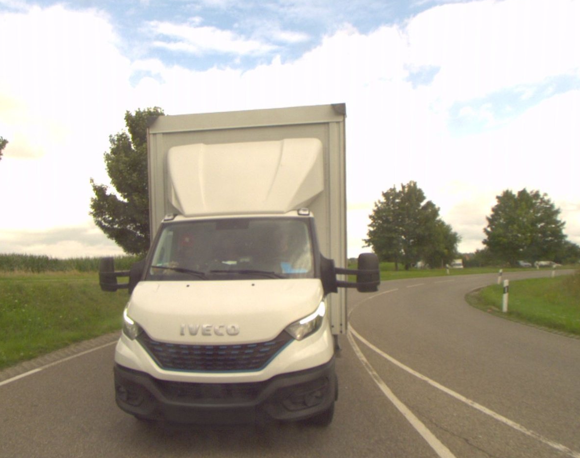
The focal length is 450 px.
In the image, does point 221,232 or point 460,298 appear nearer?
point 221,232

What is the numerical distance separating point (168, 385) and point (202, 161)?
310cm

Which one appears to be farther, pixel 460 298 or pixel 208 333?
pixel 460 298

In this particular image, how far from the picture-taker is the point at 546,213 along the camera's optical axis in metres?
65.6

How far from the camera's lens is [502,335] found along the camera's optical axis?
37.8 feet

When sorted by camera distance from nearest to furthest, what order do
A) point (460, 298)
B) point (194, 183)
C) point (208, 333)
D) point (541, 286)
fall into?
1. point (208, 333)
2. point (194, 183)
3. point (460, 298)
4. point (541, 286)

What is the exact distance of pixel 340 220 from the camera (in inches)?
230

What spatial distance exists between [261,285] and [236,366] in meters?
0.92

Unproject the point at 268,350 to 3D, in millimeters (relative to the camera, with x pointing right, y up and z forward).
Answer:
(-205, -1000, 3613)

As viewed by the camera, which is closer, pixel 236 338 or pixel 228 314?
pixel 236 338

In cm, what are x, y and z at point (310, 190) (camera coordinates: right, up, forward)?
(18, 44, 549)

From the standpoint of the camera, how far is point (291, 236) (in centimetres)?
557

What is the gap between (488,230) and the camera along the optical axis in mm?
66460

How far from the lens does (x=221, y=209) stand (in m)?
5.28

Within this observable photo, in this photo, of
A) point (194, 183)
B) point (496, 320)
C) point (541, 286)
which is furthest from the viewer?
point (541, 286)

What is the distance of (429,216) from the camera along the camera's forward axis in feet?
179

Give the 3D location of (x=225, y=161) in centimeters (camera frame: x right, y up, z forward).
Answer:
(-87, 83, 567)

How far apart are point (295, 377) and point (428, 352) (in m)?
6.08

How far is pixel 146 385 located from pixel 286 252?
2574 millimetres

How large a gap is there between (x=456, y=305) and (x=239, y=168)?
50.2 feet

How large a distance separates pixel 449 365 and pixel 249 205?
15.8ft

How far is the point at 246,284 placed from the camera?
4.16 m

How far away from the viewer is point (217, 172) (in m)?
5.38
